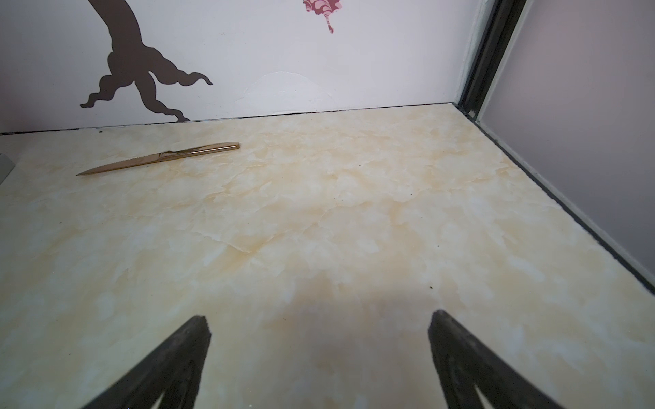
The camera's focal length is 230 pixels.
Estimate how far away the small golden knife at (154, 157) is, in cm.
31.5
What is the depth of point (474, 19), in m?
0.384
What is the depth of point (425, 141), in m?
0.332
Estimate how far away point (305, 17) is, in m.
0.376
